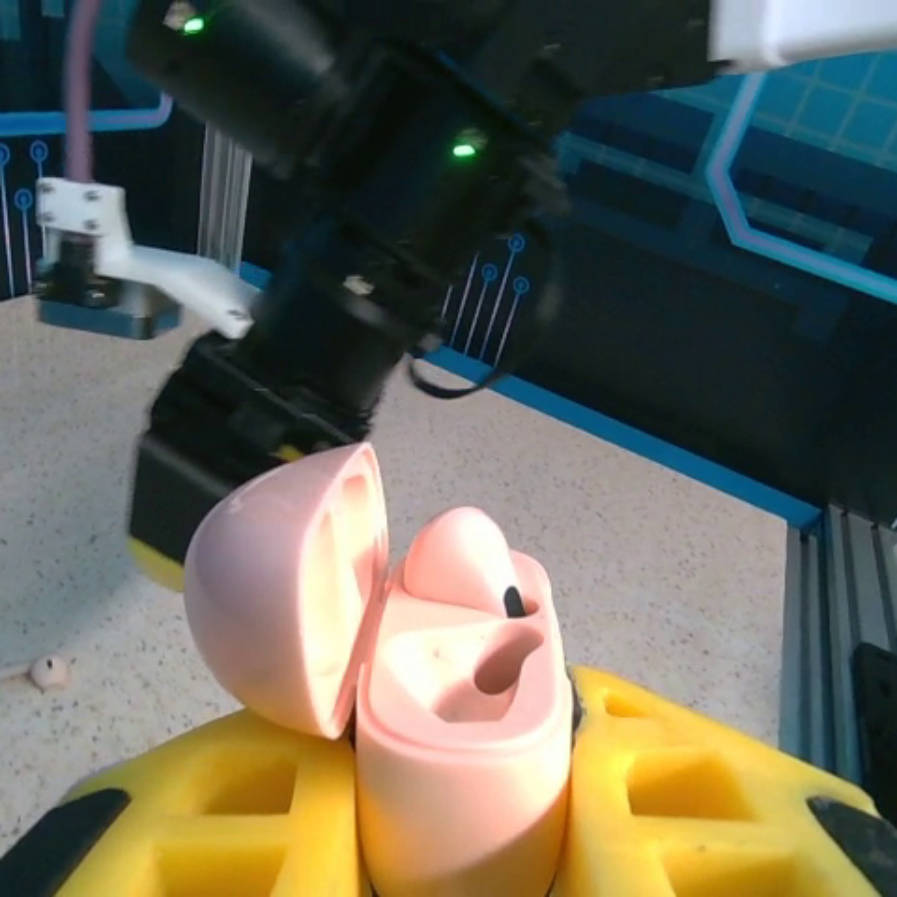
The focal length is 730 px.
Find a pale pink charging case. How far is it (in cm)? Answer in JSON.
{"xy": [311, 634], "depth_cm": 6.1}
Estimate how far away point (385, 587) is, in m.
0.09
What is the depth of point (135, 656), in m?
0.38
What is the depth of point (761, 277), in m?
0.66
